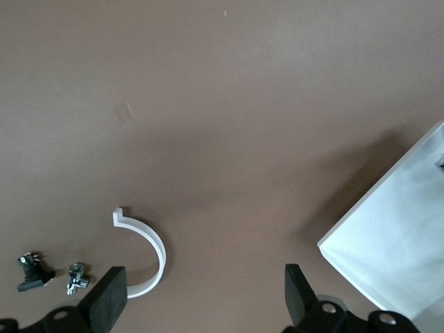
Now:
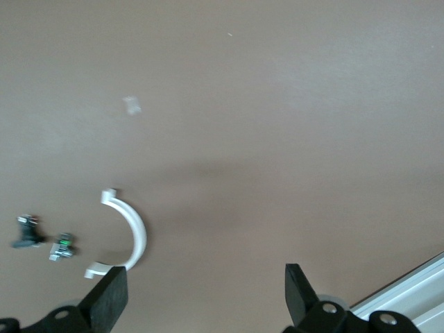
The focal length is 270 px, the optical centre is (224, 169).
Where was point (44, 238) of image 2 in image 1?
[52, 274]
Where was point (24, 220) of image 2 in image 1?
[25, 260]
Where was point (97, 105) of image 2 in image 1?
[82, 119]
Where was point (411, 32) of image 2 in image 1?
out of view
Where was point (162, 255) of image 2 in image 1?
[187, 264]
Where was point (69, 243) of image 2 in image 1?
[81, 272]
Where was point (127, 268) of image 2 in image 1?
[153, 285]
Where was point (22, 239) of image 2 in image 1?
[28, 281]
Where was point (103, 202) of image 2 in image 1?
[111, 223]
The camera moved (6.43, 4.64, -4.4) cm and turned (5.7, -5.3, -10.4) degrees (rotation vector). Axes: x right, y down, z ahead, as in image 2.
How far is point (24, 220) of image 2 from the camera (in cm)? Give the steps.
In image 1: (25, 260)
Lens distortion: small
Corrected for the turn = (25, 260) rotated by (-5.7, 5.3, 10.4) degrees = (41, 249)
Shift in y = 249 - 220 = 29 px
Pixels from centre = 249 - 169 = 80 px
Depth = (focal length × move down - pixels from centre × move ahead) / shift = (270 × 4.64 - 80 × (-4.4)) / 29 = (1252.8 - (-352)) / 29 = 1604.8 / 29 = 55.3 cm
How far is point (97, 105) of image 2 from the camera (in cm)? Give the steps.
In image 1: (82, 119)
Lens distortion: small
Corrected for the turn = (82, 119) rotated by (-5.7, 5.3, 10.4) degrees = (123, 127)
Shift in x = 123 - 97 = 26 px
Pixels from centre = 123 - 224 = -101 px
Depth = (focal length × move right - pixels from centre × move ahead) / shift = (270 × 6.43 - (-101) × (-4.4)) / 26 = (1736.1 - 444.4) / 26 = 1291.7 / 26 = 49.7 cm
